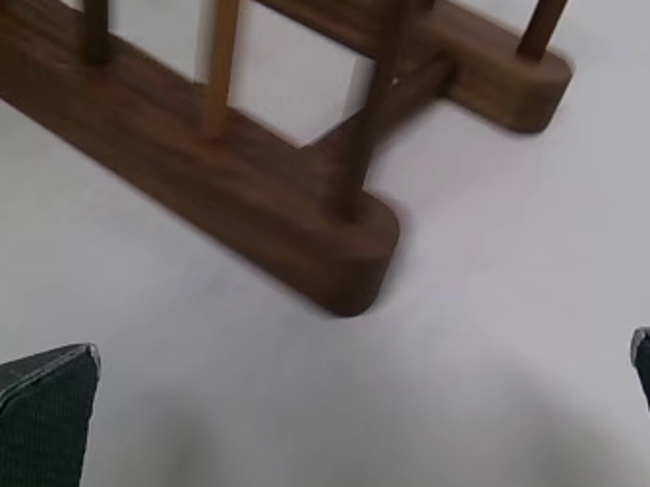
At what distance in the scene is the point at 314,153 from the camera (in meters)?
0.170

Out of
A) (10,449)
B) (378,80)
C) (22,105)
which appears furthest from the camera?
(22,105)

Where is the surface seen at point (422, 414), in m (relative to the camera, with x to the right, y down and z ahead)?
(0.019, 0.034, 0.148)

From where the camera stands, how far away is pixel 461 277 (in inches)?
7.13

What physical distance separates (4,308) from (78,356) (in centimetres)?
6.2

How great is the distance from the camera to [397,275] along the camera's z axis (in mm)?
178

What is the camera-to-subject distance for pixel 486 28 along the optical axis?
9.16 inches

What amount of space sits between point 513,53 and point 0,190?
0.143 meters

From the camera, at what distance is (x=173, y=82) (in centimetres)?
18.1

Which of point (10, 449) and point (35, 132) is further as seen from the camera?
point (35, 132)

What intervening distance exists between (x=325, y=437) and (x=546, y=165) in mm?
122

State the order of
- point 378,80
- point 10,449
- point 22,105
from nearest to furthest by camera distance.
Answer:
point 10,449 → point 378,80 → point 22,105

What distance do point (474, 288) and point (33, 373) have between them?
11.8 centimetres

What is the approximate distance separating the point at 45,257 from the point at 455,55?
0.131 meters

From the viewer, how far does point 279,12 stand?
0.260 m

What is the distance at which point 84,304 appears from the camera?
15.5cm

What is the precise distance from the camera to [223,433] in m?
0.136

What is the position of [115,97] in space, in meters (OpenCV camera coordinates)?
(-0.047, -0.033, 0.174)

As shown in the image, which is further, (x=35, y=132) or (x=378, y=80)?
(x=35, y=132)

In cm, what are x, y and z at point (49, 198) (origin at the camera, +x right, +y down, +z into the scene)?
(-6.5, -1.1, 17.8)

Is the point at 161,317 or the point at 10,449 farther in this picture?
the point at 161,317

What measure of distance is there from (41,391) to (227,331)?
0.076 m

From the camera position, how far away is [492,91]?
0.228 metres
